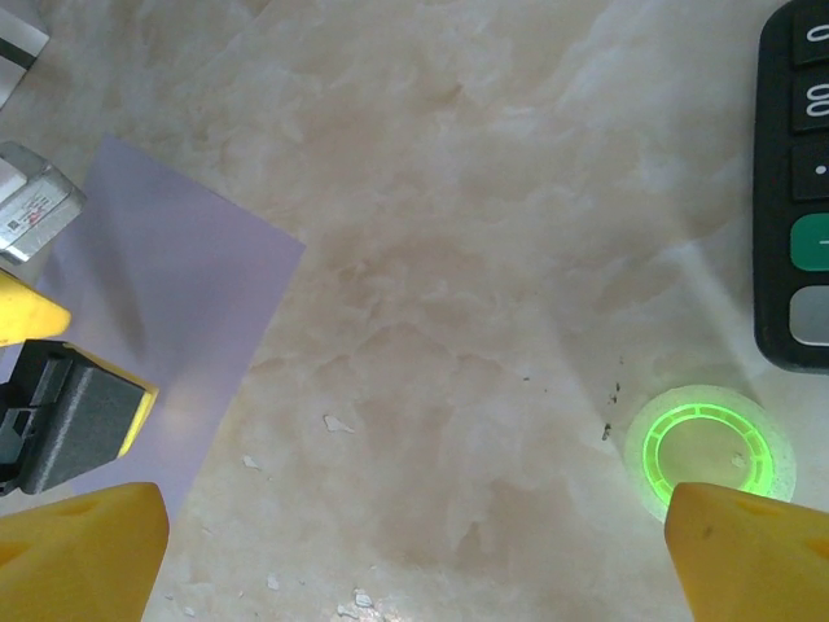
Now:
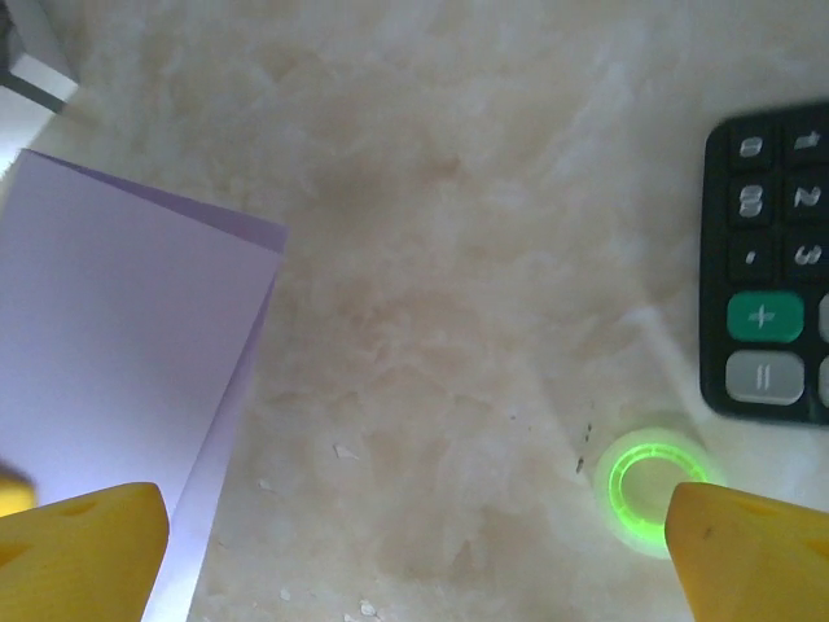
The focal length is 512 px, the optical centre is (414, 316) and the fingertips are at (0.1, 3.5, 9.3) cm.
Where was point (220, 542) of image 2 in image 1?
[203, 525]
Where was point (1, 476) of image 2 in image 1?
out of view
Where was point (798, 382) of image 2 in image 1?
out of view
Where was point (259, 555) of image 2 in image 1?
[245, 539]
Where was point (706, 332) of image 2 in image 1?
[762, 267]
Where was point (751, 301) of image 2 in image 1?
[822, 223]
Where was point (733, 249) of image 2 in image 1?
[798, 160]
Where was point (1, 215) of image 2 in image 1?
out of view
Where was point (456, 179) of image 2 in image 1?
[457, 108]
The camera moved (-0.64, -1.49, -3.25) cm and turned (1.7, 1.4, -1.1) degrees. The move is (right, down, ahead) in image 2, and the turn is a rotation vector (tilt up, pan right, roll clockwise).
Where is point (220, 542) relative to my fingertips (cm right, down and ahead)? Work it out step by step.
Match in image 1: (203, 525)
Lens distortion: small
Corrected for the turn = (203, 525) rotated by (-1.7, -1.4, 1.1) degrees = (181, 541)
Disparity in x = 181 - 220 = -39 px
Pixels from centre = 181 - 414 = -233 px
Depth = (focal length * move right - pixels from centre * move ahead) / disparity = (512 * (-0.64) - (-233) * (-3.25)) / (-39) = (-327.68 - 757.25) / (-39) = -1084.93 / (-39) = 27.8 cm
Right of the camera: about -10.7 cm
Down from the camera: about 12.4 cm
From the fingertips = (right, down, depth) - fingertips = (-10.7, 12.4, 27.8) - (0.1, 3.5, 9.3) = (-10.8, 8.9, 18.5) cm
Between the fingers? no
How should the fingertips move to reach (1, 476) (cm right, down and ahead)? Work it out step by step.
Match in image 1: out of view, so can't triangulate
Depth by eye: about 16.5 cm
Right of the camera: about -13.5 cm
Down from the camera: about 5.2 cm
From the fingertips = (right, down, depth) - fingertips = (-13.5, 5.2, 16.5) - (0.1, 3.5, 9.3) = (-13.6, 1.7, 7.2) cm
Between the fingers? no
